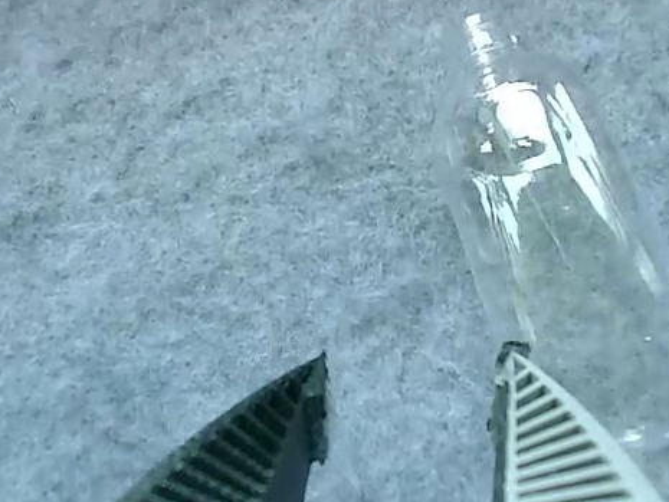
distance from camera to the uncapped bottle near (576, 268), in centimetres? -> Depth: 16.8 centimetres.
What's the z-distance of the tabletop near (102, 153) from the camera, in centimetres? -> It's 18.9 centimetres away.
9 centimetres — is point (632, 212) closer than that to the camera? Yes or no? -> No.
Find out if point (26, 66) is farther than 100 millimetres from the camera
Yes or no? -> Yes.
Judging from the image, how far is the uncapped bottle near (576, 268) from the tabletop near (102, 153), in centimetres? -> Looks like 13.5 centimetres.
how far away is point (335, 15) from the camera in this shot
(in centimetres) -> Depth: 20.2 centimetres.
